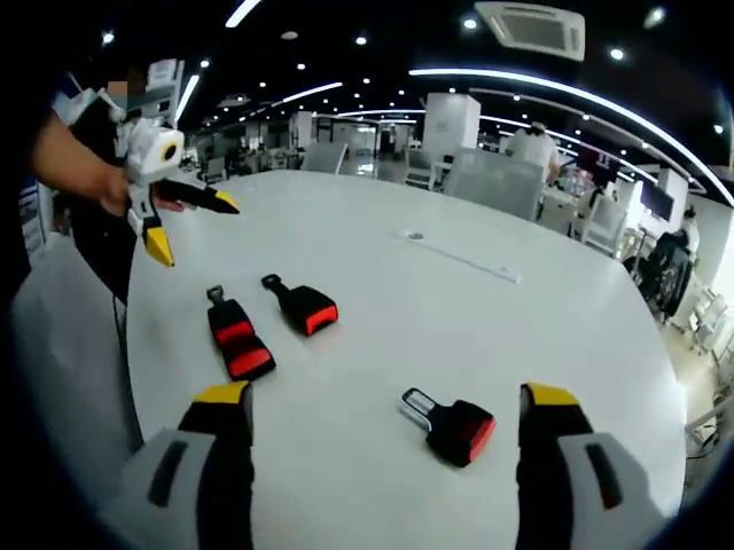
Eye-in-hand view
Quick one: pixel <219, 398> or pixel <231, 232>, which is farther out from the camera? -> Pixel <231, 232>
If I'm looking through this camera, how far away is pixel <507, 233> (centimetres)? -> 66.1 cm
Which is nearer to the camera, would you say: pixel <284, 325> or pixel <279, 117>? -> Pixel <284, 325>
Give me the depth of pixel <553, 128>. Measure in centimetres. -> 376.9 cm
